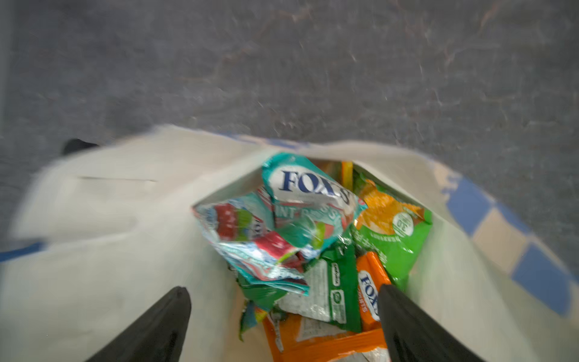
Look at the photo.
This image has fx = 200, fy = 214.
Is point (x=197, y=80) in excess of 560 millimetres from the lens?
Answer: Nope.
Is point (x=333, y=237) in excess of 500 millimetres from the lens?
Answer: Nope.
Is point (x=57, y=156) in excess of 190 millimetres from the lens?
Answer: Yep.
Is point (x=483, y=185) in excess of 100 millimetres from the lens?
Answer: Yep.
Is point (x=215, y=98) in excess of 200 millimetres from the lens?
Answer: Yep.
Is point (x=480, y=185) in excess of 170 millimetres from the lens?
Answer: Yep.
